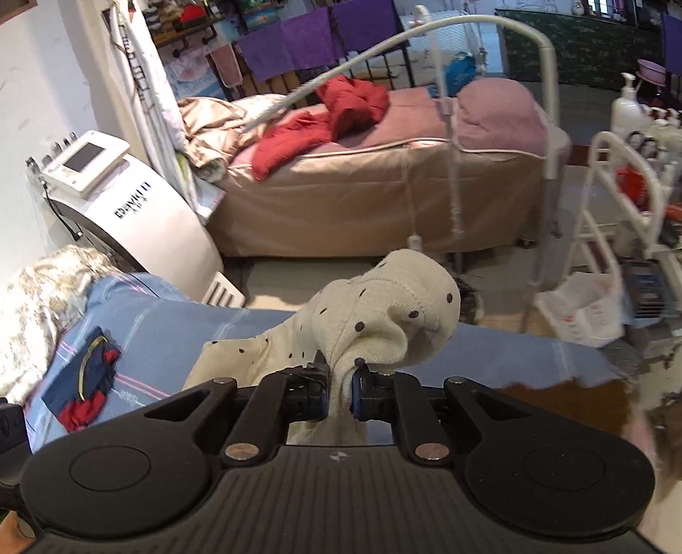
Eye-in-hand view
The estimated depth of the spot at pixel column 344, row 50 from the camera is 153.6 cm.
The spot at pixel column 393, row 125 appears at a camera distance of 100.3 cm.
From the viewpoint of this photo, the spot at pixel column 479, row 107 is 88.8 cm away.
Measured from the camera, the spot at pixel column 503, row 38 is 193.3 cm away.
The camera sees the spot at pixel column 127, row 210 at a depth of 95.9 cm.
